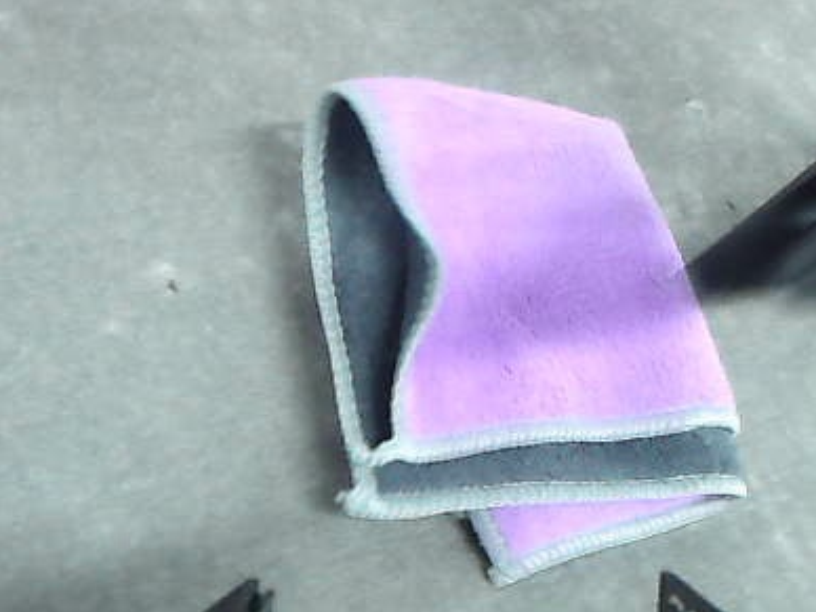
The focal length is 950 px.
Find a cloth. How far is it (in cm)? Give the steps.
Position in the image: (528, 371)
Edge pixels: (494, 95), (551, 562)
Apparent span = √((551 - 494)² + (562 - 95)²) = 470 px
Real span ≈ 14.5 cm
Distance = focal length × real span / apparent span = 950 × 14.5 / 470 = 29.3 cm
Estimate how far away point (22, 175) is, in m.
0.270
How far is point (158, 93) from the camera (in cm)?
29.9
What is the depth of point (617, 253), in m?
0.295
